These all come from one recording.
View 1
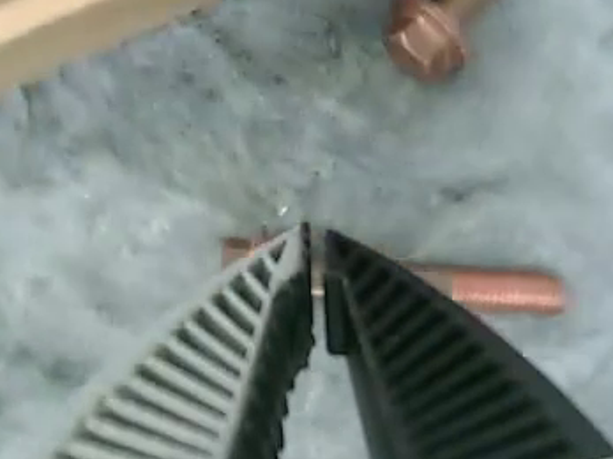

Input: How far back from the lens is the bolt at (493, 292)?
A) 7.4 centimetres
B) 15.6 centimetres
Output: B
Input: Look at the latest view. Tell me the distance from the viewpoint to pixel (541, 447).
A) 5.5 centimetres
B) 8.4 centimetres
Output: B
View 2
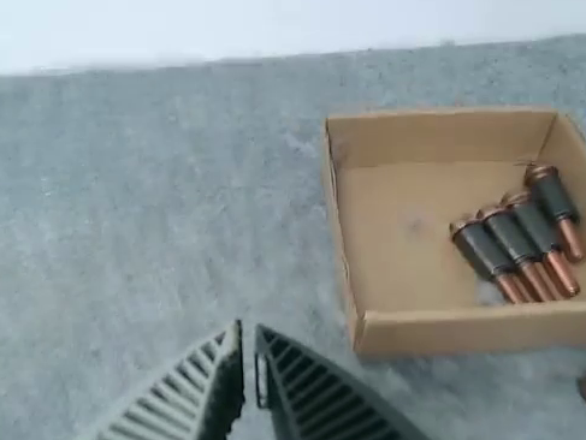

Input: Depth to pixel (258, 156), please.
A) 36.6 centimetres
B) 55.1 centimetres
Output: A
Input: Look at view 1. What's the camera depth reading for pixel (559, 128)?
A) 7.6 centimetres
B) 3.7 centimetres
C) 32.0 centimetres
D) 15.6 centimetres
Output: D
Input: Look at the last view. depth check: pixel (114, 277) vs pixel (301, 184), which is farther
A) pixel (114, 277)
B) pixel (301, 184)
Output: B
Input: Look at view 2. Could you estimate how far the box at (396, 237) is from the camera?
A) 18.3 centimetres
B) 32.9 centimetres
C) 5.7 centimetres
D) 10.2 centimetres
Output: B
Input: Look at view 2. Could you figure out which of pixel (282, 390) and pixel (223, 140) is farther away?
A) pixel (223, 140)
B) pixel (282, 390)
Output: A
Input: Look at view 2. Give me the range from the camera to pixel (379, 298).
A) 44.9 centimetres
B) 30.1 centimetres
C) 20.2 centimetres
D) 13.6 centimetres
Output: B
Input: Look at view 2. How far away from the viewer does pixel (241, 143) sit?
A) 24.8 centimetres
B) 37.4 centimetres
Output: B
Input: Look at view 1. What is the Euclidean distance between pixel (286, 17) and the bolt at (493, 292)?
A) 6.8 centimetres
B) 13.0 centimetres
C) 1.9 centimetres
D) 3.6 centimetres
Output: A
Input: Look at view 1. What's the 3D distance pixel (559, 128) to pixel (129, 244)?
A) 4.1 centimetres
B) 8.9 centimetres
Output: B
